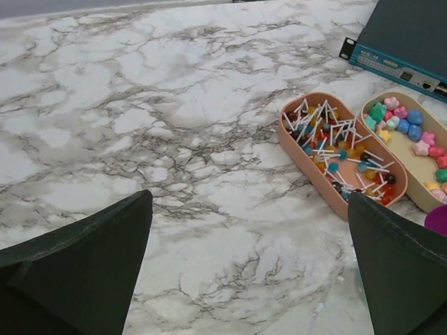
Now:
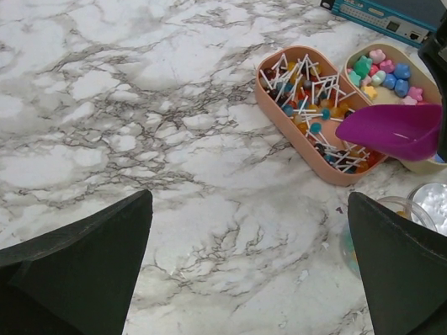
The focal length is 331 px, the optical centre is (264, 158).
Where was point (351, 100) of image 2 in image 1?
[367, 143]
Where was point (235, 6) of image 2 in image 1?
[261, 55]
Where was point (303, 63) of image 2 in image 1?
[323, 108]
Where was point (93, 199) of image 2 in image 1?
hidden
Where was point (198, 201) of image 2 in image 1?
[222, 231]
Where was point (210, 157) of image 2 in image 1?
[235, 191]
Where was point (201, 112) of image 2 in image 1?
[228, 149]
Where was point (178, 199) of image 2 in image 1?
[203, 228]
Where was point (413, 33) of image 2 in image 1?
[425, 82]
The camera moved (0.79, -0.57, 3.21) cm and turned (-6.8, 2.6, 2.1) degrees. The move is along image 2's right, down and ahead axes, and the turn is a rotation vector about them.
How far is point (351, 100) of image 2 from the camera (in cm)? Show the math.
In image 1: (367, 143)
Lens distortion: small
Corrected for the turn = (367, 143) rotated by (6.8, -2.6, -2.1) degrees = (351, 100)
Shift in x = 351 - 351 = 0 px, too small to triangulate
Depth by eye ≈ 42.5 cm
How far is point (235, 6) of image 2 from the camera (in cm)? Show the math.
In image 1: (261, 55)
Lens distortion: small
Corrected for the turn = (261, 55) rotated by (6.8, -2.6, -2.1) degrees = (241, 10)
Shift in x = 241 - 235 = 6 px, too small to triangulate
Depth by eye ≈ 50.9 cm
